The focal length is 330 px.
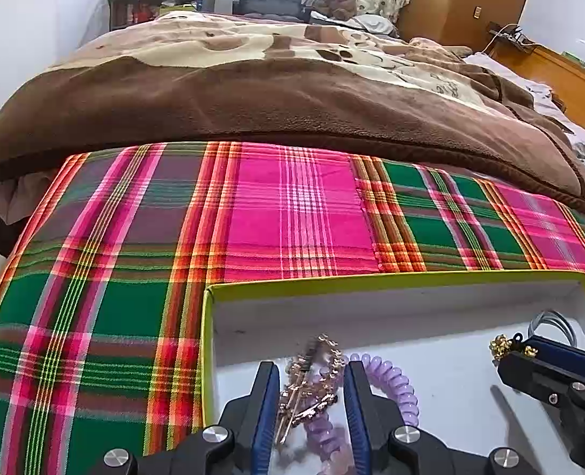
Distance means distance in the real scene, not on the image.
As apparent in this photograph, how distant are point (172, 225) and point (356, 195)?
0.14m

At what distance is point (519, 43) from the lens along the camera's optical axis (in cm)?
139.4

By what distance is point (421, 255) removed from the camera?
0.698 ft

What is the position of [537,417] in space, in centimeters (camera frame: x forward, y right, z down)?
(12.8, 14.0, 9.7)

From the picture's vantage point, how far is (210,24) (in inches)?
39.42

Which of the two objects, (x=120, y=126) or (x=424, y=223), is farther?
(x=120, y=126)

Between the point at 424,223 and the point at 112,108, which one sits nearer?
the point at 424,223

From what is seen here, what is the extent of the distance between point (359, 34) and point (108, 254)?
136.3 cm

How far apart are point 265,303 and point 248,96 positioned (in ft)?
1.66

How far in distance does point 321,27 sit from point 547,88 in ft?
3.92

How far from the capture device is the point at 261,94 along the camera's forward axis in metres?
0.56

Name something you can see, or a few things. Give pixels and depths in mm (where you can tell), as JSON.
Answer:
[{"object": "brown blanket", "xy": [264, 98], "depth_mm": 560}, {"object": "plaid cloth", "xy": [296, 211], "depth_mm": 228}, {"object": "purple coil hair tie", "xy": [392, 383]}, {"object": "rose-gold jewelled hair clip", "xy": [304, 388], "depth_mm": 128}]

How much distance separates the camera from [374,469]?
61 millimetres

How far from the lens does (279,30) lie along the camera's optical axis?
1.04 meters

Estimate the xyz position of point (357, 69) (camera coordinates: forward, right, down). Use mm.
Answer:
(763, 157, -440)

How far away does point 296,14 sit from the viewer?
6.653ft

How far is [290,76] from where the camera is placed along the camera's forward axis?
0.63 m

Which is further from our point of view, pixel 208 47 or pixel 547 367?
pixel 208 47
